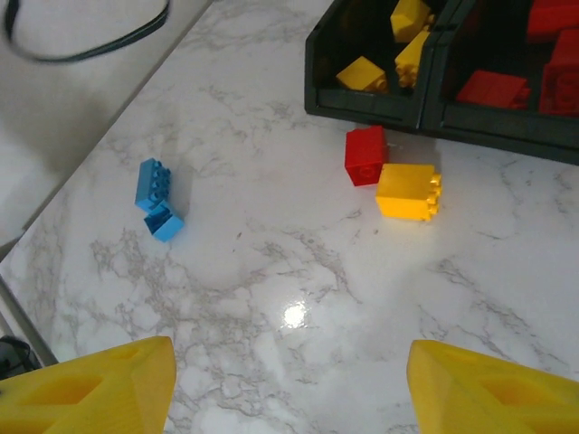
Turn this photo upside down. Is the gripper then to the left or right of the yellow brick at column 363, row 76?
right
Assuming the blue brick at column 154, row 184 and the yellow lego at column 409, row 190 were identical in real size, which would cover fewer pixels, the yellow lego at column 409, row 190 or the blue brick at column 154, row 184?
the blue brick
Hand placement for shoving the blue brick at column 154, row 184 toward the gripper: right or left side of it, from the camera's view?
left
Which word wrongly describes where the blue brick at column 154, row 184 is relative to the yellow brick at column 363, row 76, right or left?
right
Would a small leftward shift of the gripper, as seen by the wrist camera, take it away from or toward the yellow lego at column 409, row 190?
away from
